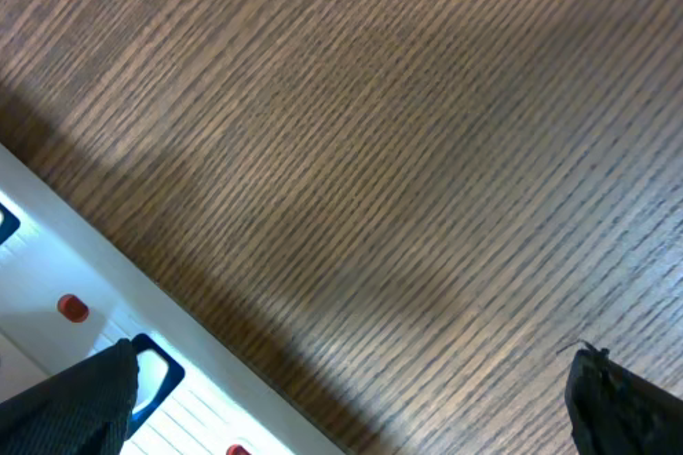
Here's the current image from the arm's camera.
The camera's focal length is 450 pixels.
How much should the end effector move right or left, up or down, and forward or back to get to the blue-framed switch at (153, 371)? Reply in plain English.
Roughly 48 mm left, 10 mm down and 9 mm forward.
